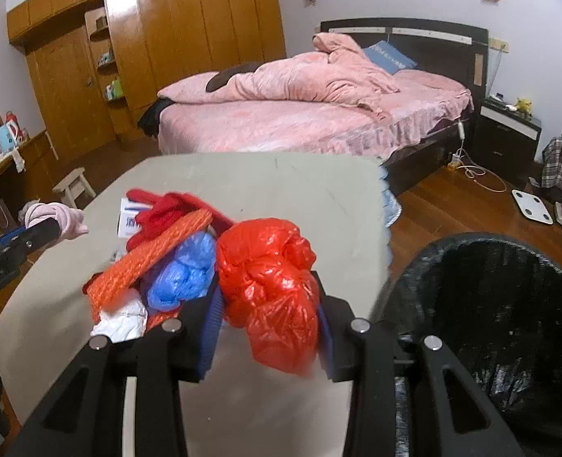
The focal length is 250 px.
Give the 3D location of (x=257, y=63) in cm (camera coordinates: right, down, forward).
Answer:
(-12.3, -94.4, 121.1)

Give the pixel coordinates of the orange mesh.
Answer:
[158,257]

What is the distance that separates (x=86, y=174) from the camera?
206.3cm

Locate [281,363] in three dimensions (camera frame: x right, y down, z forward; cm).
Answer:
(0.1, 5.1, 8.6)

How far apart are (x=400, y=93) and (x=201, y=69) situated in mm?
2586

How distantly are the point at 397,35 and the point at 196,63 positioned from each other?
236.1cm

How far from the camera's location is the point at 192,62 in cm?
248.7

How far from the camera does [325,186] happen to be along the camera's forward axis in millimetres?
390

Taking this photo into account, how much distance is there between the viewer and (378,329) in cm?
7.4

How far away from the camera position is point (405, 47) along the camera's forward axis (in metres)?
1.595

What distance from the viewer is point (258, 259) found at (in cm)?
10.4

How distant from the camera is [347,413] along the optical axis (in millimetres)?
150

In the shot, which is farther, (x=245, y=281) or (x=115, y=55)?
(x=115, y=55)

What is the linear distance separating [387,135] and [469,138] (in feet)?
3.354

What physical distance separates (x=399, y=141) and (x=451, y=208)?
45.6cm

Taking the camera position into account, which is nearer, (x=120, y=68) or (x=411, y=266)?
(x=411, y=266)

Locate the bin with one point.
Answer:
[511,318]

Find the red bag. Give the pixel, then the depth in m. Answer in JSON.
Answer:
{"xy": [269, 277], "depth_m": 0.096}

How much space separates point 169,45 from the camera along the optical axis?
2.198m

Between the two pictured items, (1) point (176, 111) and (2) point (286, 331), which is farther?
(1) point (176, 111)
